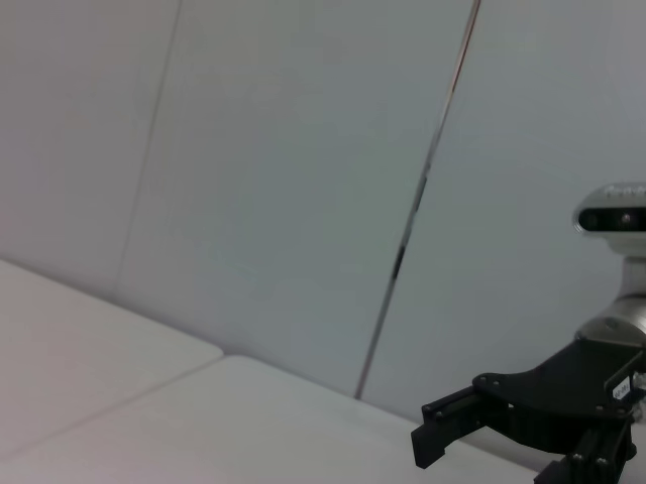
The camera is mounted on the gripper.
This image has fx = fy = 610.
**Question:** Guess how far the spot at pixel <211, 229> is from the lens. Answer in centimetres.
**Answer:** 84.1 centimetres

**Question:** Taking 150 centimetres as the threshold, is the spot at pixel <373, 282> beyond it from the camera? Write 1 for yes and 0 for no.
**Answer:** 0

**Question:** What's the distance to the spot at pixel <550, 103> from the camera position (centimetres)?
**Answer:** 69.3 centimetres

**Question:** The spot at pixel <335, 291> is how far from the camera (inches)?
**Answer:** 31.0 inches

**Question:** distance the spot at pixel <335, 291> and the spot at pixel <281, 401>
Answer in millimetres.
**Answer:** 158 millimetres

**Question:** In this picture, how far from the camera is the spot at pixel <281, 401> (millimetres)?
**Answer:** 708 millimetres

